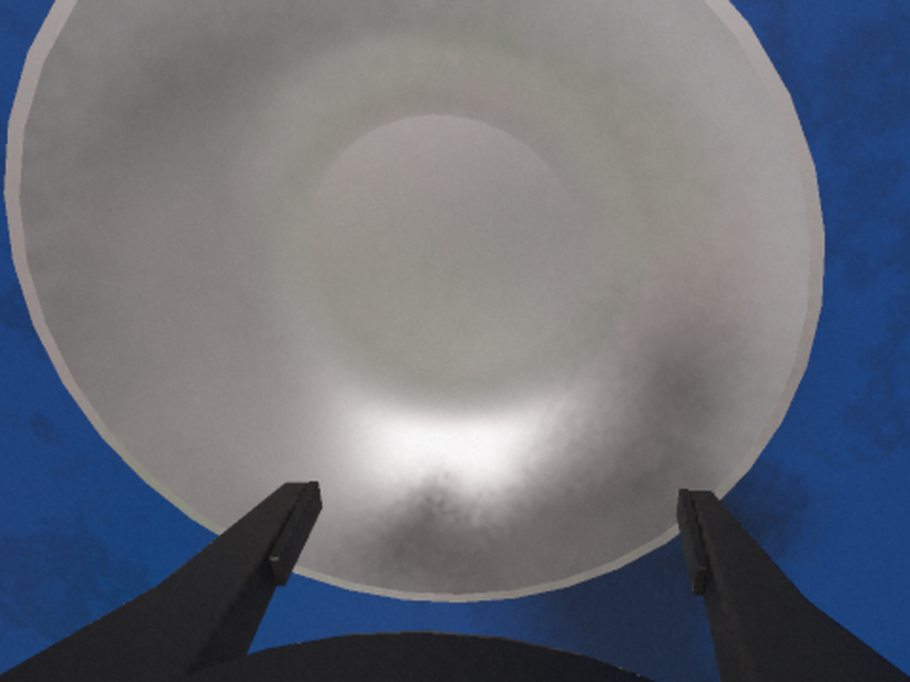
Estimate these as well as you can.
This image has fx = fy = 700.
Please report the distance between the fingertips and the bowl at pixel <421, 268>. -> 85mm
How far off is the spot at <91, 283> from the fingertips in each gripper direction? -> 100mm to the left; 20mm up; 52mm forward
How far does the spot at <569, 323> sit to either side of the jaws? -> 13mm to the right
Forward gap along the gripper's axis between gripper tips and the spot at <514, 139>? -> 79mm
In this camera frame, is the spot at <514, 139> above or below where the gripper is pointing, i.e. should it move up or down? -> Up
